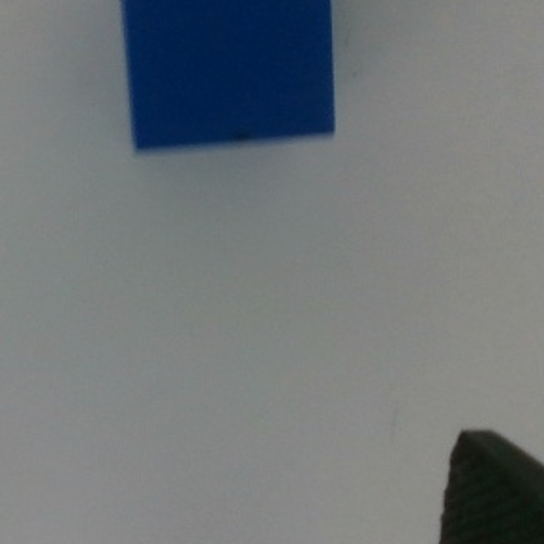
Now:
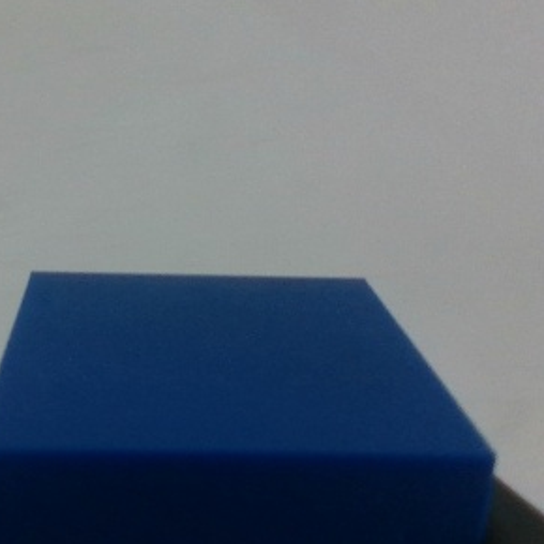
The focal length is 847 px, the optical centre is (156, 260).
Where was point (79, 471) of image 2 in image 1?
moved
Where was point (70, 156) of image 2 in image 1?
out of view
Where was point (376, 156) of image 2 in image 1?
out of view
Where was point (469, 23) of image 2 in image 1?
out of view
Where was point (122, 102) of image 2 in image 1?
out of view
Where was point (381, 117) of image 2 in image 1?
out of view
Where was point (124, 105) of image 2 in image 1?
out of view
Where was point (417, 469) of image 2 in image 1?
on the gripper
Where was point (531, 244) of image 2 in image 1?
out of view
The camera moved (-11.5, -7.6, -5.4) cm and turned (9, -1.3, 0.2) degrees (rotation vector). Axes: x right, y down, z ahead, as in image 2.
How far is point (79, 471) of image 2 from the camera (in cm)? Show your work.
Match in image 1: it moved, so can't triangulate
Estimated depth ≈ 9.4 cm
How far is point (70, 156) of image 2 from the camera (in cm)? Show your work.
Match in image 1: out of view, so can't triangulate
Estimated depth ≈ 31.5 cm
